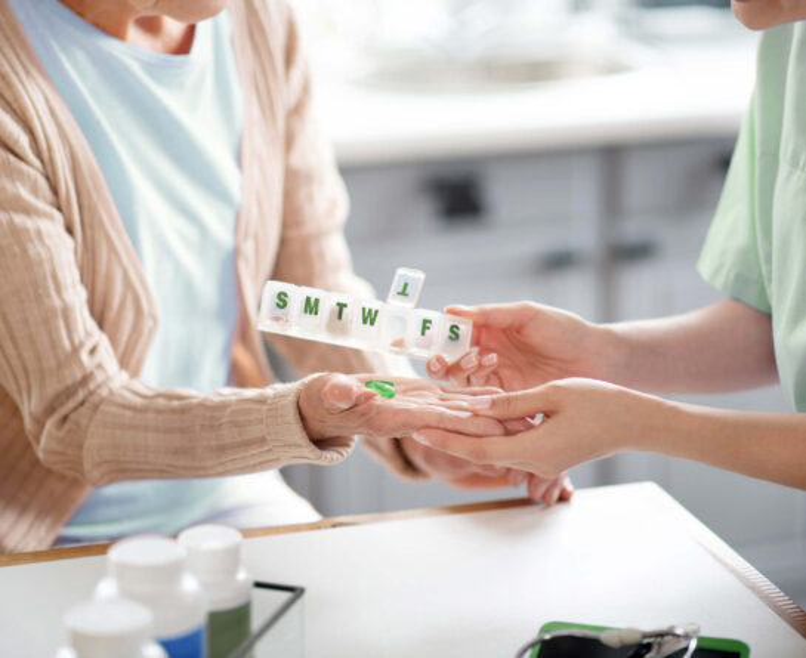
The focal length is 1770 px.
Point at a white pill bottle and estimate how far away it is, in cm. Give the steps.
Position in the image: (110, 630)
Edges: (65, 629), (153, 632)
Size in pixels = sqrt((153 - 65)^2 + (632 - 629)^2) = 88 px
Real size: about 4.4 cm
Distance = focal length * real size / size in pixels = 1770 * 4.4 / 88 = 88.5 cm
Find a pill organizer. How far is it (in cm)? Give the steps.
Position in the image: (366, 318)
Edges: (261, 306), (472, 331)
Size in pixels = sqrt((472 - 261)^2 + (331 - 306)^2) = 212 px
Real size: about 16.1 cm
Distance = focal length * real size / size in pixels = 1770 * 16.1 / 212 = 134.4 cm
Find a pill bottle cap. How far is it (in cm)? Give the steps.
Position in the image: (147, 564)
Edges: (108, 565), (184, 561)
Size in pixels = sqrt((184 - 108)^2 + (565 - 561)^2) = 76 px
Real size: about 4.0 cm
Distance = focal length * real size / size in pixels = 1770 * 4.0 / 76 = 93.2 cm
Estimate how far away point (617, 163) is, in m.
1.992
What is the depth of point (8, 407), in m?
1.393
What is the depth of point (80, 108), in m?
1.382
